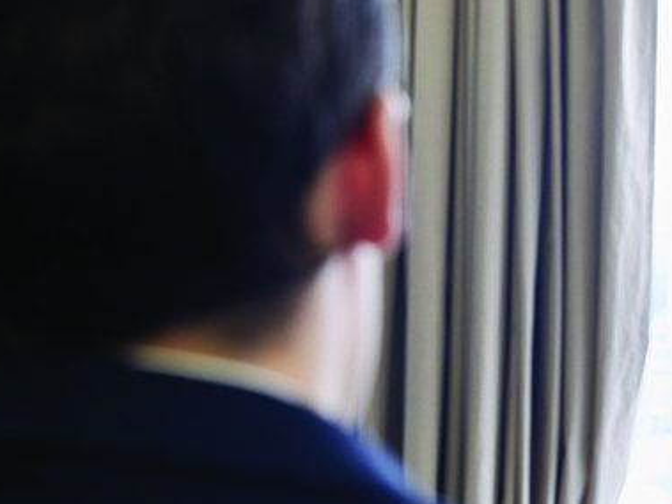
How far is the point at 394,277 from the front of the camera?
302 cm

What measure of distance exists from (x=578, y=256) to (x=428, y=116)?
0.41m

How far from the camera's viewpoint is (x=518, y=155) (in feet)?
9.42

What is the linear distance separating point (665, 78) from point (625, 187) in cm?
47

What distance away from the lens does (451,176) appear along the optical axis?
116 inches

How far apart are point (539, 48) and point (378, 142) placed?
245 centimetres

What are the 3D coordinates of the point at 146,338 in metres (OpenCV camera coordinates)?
(-0.06, 0.03, 0.46)

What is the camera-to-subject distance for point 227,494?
430 millimetres

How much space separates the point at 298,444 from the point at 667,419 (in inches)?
110

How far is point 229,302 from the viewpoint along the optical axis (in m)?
0.46

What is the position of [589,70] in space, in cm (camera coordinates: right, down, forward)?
(49, -36, 285)

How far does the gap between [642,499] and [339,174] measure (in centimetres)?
282

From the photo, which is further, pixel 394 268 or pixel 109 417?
pixel 394 268

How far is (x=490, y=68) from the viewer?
287 centimetres

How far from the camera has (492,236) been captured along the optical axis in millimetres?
2854

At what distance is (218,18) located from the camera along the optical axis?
44cm

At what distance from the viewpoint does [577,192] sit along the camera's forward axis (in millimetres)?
2849

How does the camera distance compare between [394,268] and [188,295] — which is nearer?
[188,295]

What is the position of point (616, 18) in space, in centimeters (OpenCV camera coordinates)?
(54, -45, 280)

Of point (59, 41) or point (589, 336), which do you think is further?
point (589, 336)

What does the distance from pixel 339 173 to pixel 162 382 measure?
0.08 m
